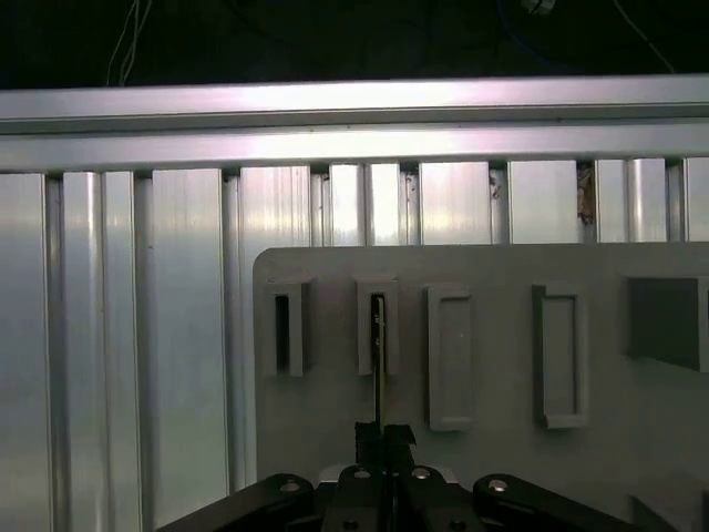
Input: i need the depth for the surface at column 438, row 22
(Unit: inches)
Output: ~39.7 inches
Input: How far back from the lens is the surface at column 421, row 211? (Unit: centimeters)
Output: ~19.5 centimeters
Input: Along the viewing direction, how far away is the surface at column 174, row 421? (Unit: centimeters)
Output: ~19.5 centimeters
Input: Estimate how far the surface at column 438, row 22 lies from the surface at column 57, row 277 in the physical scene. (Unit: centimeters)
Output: ~105.2 centimeters
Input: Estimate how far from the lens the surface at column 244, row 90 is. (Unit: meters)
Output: ~0.195 meters
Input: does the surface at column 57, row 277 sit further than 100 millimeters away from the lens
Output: yes
